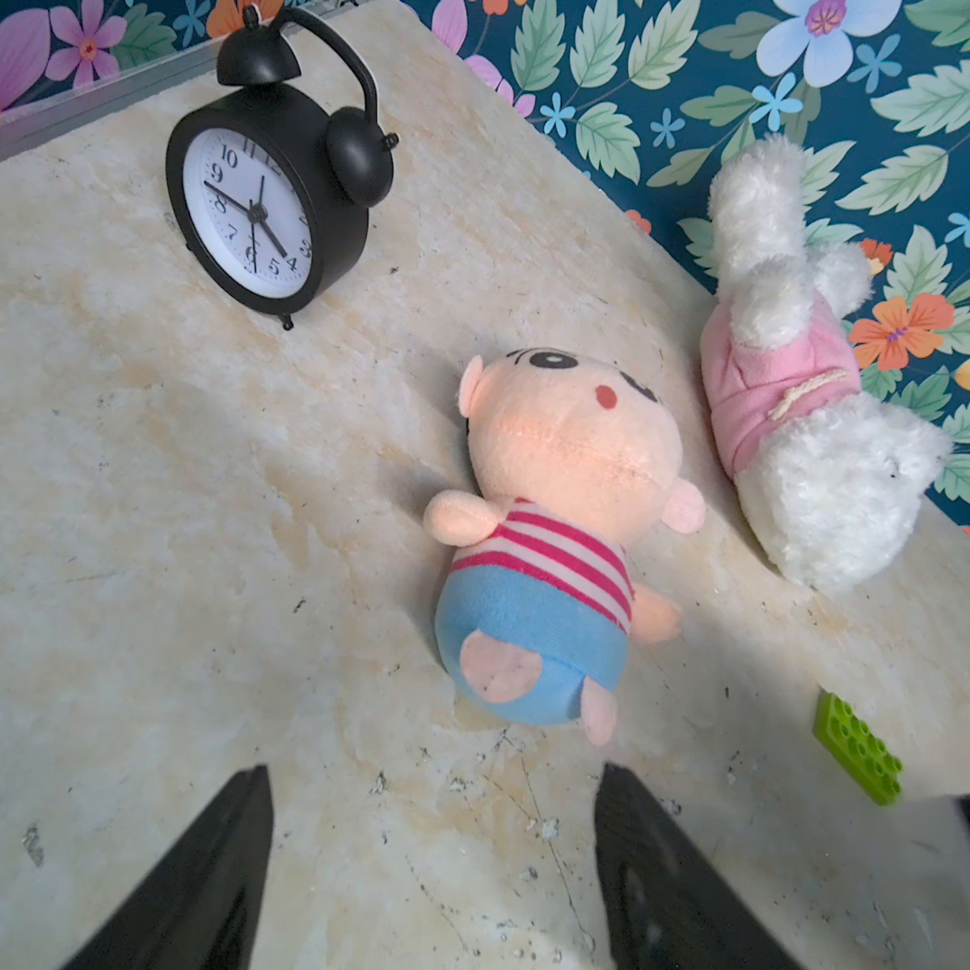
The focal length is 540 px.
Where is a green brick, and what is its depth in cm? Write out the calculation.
Position in the image: (858, 749)
Edge pixels: (818, 705), (900, 795)
Size in the image = sqrt((900 - 818)**2 + (795 - 705)**2) = 122 px
Actual size ~ 7.5 cm
Depth = focal length * actual size / size in the image = 540 * 7.5 / 122 = 33.2 cm
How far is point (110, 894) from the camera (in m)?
0.176
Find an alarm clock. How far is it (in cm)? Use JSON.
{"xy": [276, 170], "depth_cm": 23.2}
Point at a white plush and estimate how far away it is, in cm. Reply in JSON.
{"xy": [837, 473], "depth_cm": 32.6}
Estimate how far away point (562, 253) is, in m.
0.442
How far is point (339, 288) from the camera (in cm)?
32.0
